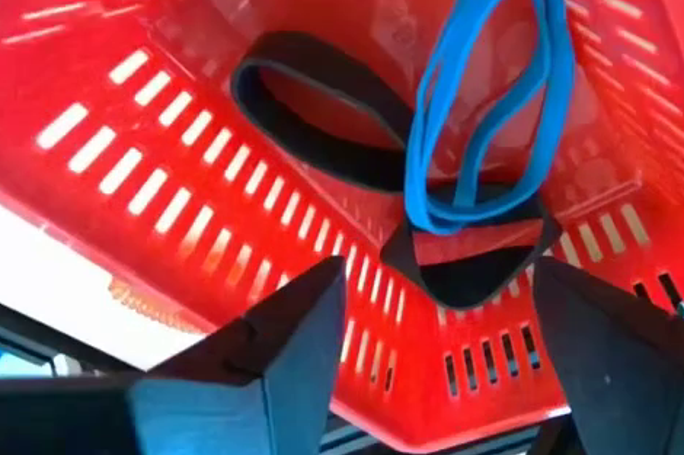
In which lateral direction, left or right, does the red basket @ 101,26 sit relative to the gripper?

The side of the gripper that the red basket @ 101,26 is on is the left.

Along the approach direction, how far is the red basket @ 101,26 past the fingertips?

Only counting the approach direction, the red basket @ 101,26 is forward of the fingertip plane by 1.4 cm.

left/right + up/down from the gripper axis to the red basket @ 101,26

The sideways and vertical offset from the gripper's axis to the red basket @ 101,26 is 7.7 cm left and 5.4 cm up.

